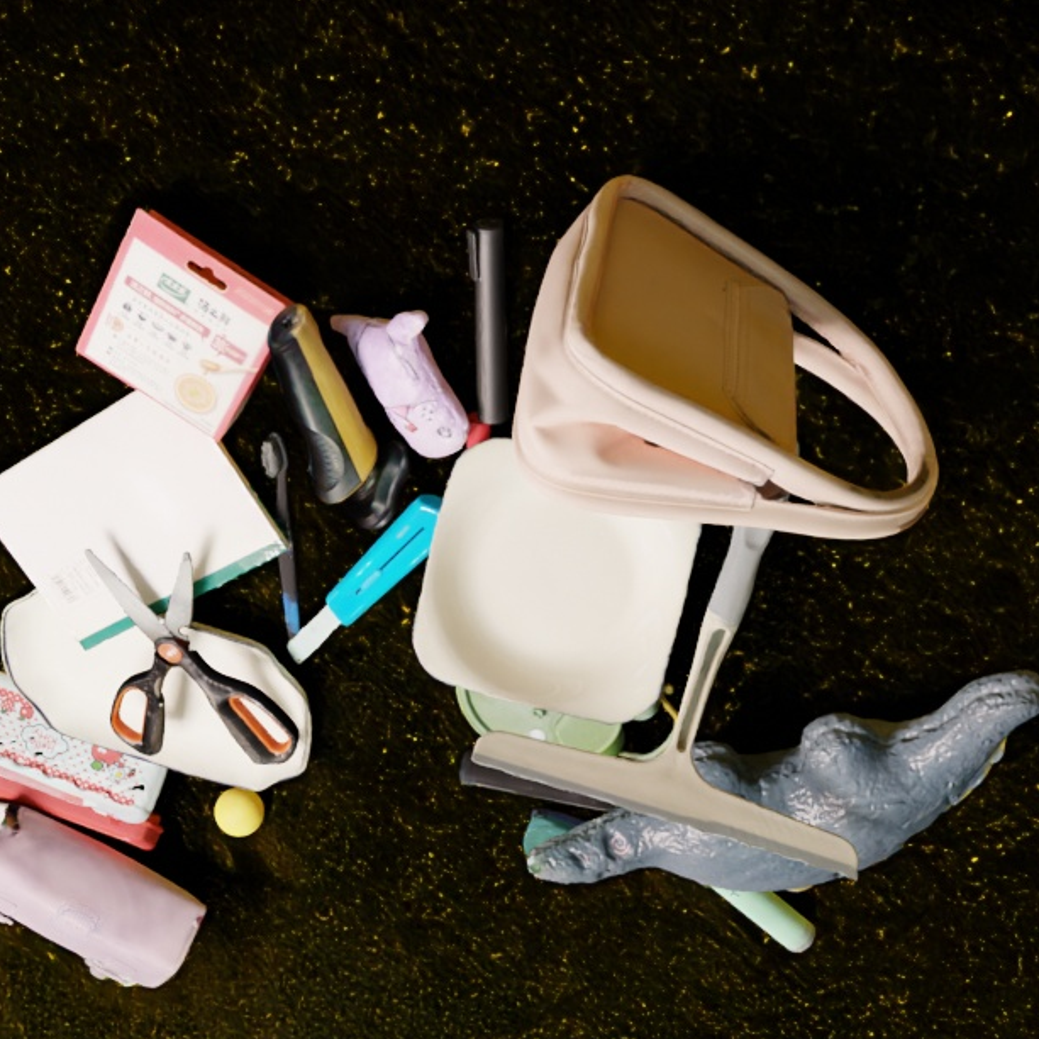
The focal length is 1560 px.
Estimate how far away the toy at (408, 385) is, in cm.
96.8
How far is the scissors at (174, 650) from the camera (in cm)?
116.2
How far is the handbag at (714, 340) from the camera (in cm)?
82.3
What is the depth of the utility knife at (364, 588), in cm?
110.4
